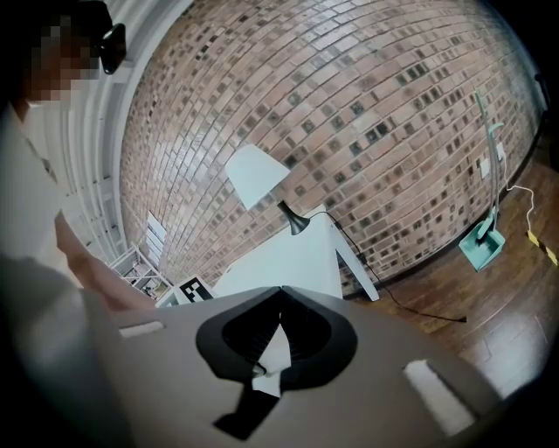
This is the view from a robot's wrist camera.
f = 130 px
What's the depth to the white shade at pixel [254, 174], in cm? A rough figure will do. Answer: 39 centimeters
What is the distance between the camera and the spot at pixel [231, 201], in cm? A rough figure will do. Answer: 69 centimeters
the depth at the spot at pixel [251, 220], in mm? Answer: 715 millimeters
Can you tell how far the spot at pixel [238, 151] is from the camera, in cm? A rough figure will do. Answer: 38 centimeters
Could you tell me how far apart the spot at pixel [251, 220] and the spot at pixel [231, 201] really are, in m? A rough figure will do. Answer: 0.16 meters
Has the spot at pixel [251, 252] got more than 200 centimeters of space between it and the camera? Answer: no
